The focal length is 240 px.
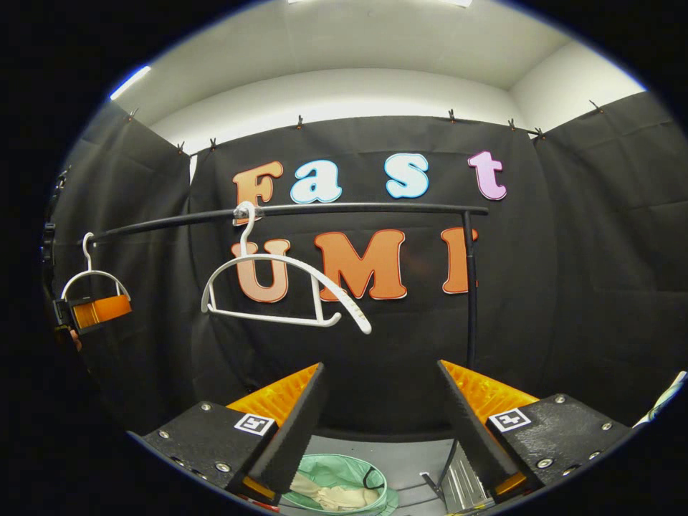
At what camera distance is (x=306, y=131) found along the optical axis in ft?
3.404

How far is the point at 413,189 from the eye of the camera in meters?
0.955

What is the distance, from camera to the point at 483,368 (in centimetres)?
83.2

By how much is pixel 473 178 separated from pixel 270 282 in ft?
3.624

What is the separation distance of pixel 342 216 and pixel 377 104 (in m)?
0.851

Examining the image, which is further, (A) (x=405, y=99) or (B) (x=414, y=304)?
(A) (x=405, y=99)

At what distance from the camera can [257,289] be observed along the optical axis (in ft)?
3.246

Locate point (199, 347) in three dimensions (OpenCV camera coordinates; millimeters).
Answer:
(-811, 528, 969)

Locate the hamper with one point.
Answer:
(340, 473)

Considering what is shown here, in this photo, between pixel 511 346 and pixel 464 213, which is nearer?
pixel 464 213

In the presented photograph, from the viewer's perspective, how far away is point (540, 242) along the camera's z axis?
833 millimetres

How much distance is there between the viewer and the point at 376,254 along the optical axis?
3.032 ft

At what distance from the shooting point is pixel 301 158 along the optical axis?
1023 millimetres

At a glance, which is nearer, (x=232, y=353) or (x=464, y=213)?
(x=464, y=213)

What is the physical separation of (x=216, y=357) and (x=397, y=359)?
3.068 feet

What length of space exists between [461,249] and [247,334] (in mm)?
1086

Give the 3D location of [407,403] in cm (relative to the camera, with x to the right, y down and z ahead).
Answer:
(27.3, 78.9, 85.3)

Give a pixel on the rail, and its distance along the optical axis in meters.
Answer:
(347, 208), 0.389 meters

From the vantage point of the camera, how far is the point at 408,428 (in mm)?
843
